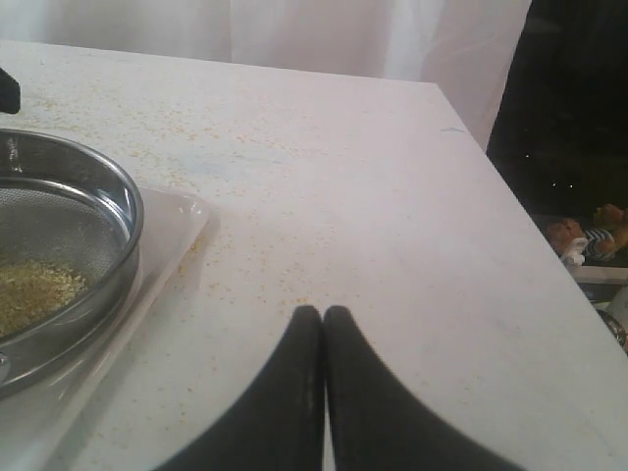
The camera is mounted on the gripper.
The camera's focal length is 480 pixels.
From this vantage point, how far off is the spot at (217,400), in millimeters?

269 mm

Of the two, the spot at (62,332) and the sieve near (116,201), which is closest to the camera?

the spot at (62,332)

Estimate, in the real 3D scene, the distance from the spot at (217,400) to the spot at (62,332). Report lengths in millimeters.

89 mm

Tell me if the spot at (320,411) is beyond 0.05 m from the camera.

yes

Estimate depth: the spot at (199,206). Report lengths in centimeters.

40.5 cm

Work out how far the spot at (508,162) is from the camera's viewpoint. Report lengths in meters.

2.015 m

